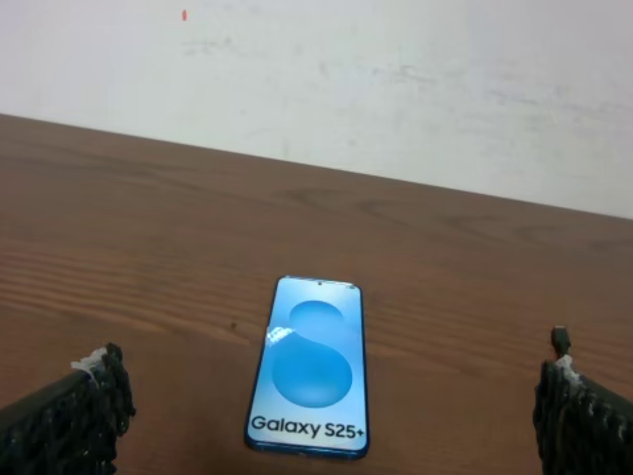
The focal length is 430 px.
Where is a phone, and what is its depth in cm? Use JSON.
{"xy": [309, 408], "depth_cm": 26.8}
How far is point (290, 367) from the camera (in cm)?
29.4
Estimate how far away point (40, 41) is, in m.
0.535
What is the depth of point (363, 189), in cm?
57.0
